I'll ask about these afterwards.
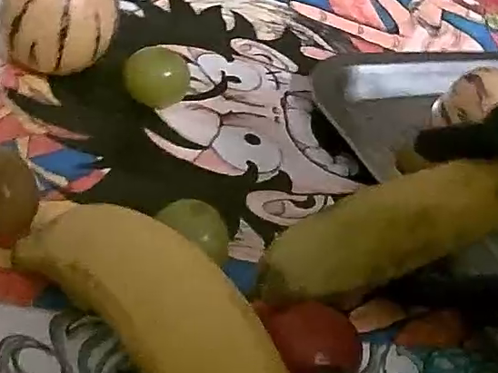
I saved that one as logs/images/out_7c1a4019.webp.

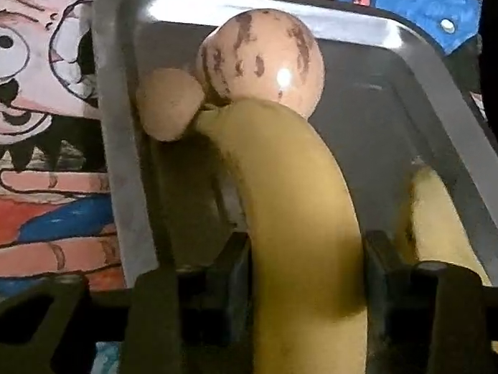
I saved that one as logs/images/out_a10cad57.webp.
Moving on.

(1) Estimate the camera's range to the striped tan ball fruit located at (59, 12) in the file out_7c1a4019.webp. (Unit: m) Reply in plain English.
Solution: 0.253 m from the camera.
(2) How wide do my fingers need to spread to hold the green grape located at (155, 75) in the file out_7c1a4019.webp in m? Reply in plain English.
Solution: That'd be about 0.027 m.
